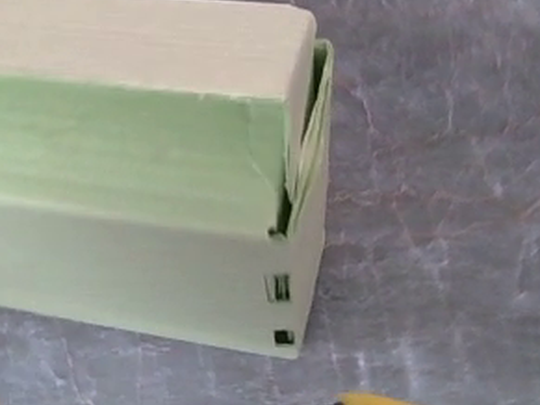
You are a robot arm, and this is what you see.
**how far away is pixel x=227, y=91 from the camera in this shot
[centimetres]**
Somewhere near 11.1 centimetres.

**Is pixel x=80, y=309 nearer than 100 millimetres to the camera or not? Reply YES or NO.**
NO.

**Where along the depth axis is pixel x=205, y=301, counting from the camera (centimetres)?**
Looks like 17.0 centimetres.

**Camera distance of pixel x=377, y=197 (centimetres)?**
Close to 22.6 centimetres.

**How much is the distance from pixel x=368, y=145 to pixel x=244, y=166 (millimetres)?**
Approximately 117 millimetres.

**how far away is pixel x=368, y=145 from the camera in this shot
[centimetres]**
Around 22.8 centimetres.

